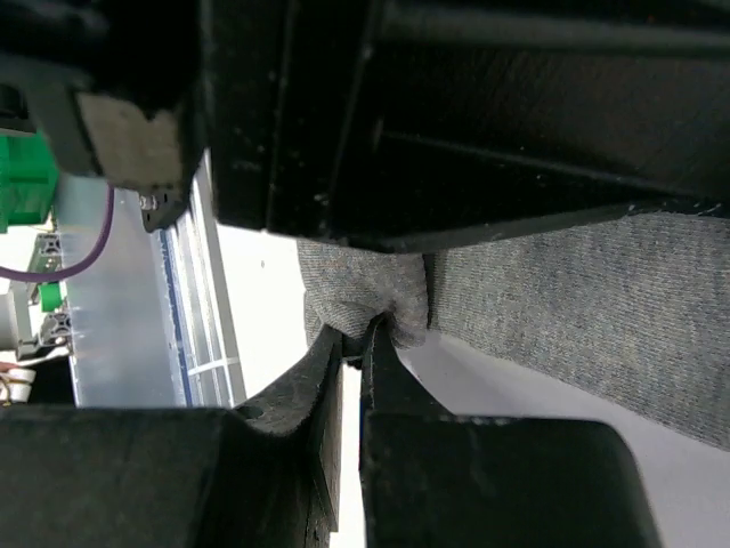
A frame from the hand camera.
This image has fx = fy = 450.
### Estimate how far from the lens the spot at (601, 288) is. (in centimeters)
10.7 centimeters.

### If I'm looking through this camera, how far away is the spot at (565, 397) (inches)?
That's 4.6 inches.

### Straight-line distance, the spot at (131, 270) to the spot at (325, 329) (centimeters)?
approx 33.9 centimeters

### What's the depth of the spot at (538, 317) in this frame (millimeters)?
That's 119 millimeters.

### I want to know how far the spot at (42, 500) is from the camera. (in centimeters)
Depth: 3.0 centimeters.

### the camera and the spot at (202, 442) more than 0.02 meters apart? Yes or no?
Yes

